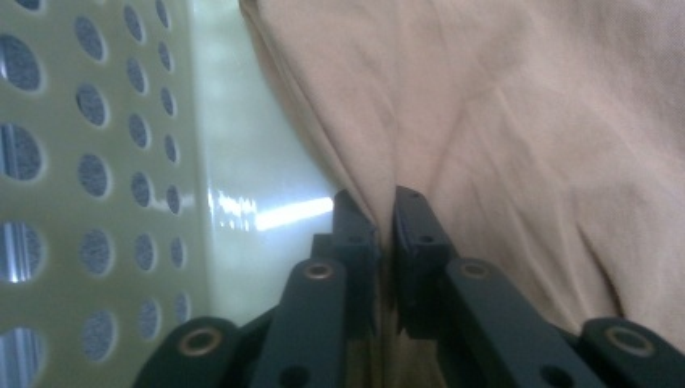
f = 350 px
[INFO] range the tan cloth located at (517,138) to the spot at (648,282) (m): 0.051
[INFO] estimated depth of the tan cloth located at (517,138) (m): 0.100
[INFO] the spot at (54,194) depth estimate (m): 0.059
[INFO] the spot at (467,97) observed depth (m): 0.107
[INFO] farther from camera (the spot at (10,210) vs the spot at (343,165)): spot at (343,165)
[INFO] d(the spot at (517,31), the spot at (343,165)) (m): 0.070
